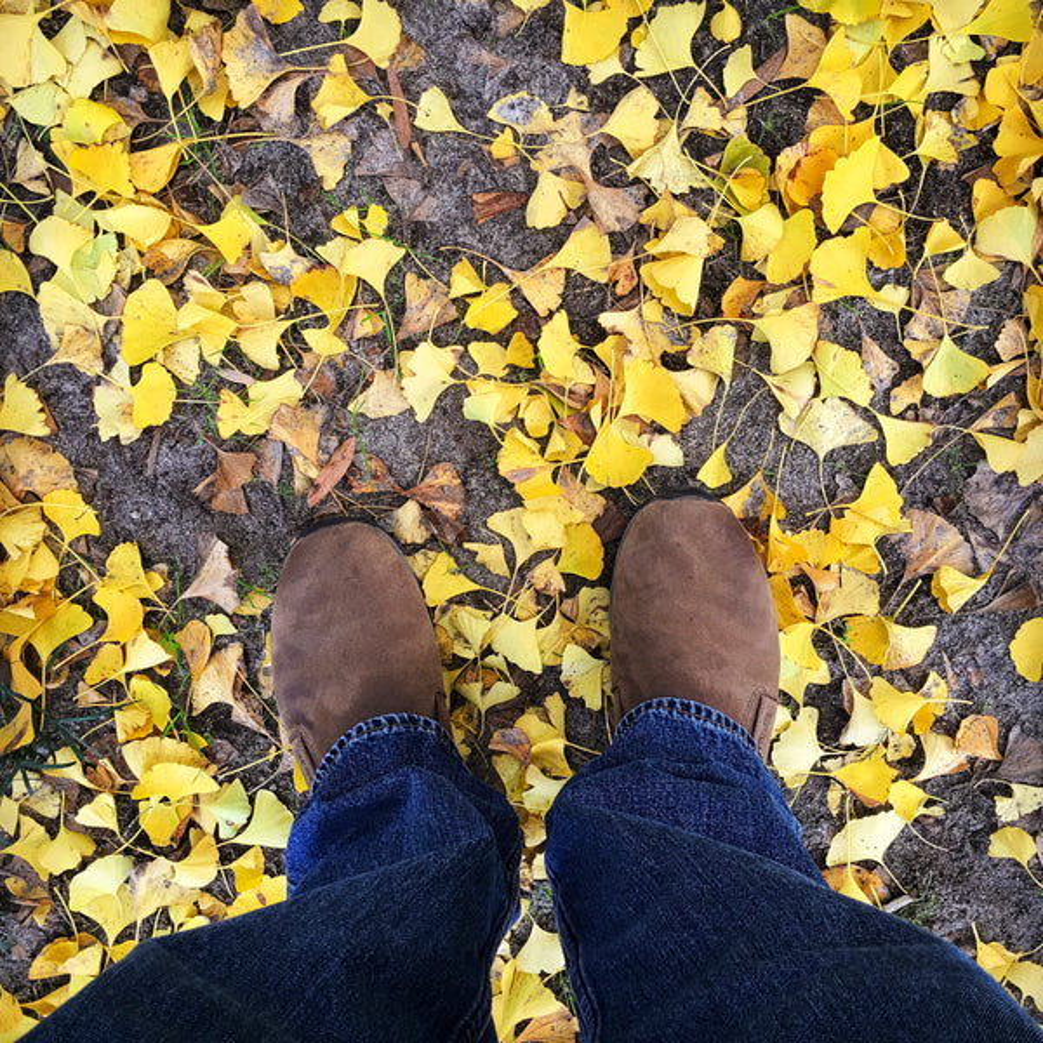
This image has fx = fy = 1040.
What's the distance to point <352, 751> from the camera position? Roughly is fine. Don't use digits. twenty-five inches
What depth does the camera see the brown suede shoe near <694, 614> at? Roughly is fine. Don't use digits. twenty-seven inches
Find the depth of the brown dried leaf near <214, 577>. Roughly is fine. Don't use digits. twenty-seven inches
